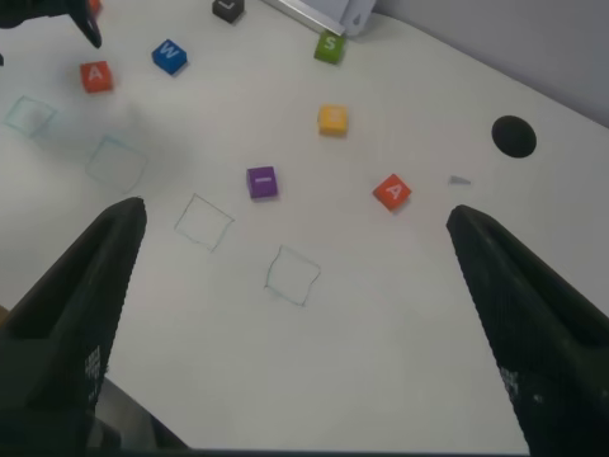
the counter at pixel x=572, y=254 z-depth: 51 centimeters
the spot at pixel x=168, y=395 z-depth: 39 centimeters
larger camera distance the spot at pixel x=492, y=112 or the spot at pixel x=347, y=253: the spot at pixel x=492, y=112
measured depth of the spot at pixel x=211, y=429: 38 centimeters
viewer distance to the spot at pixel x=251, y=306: 42 centimeters
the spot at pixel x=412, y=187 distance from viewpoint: 50 centimeters
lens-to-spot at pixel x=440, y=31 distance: 56 centimeters
